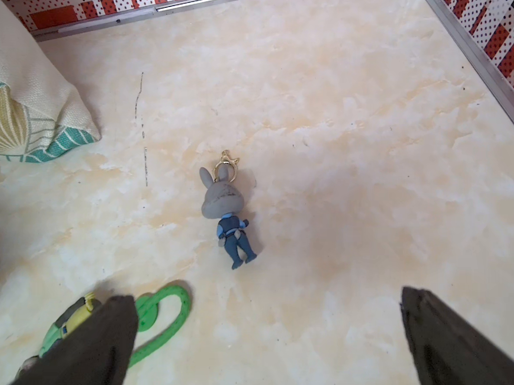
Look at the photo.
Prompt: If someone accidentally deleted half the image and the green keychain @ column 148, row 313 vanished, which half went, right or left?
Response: Left.

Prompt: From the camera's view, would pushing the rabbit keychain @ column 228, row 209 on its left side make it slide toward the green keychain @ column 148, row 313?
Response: No.

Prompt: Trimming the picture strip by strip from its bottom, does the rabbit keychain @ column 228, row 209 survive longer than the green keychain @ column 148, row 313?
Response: Yes.

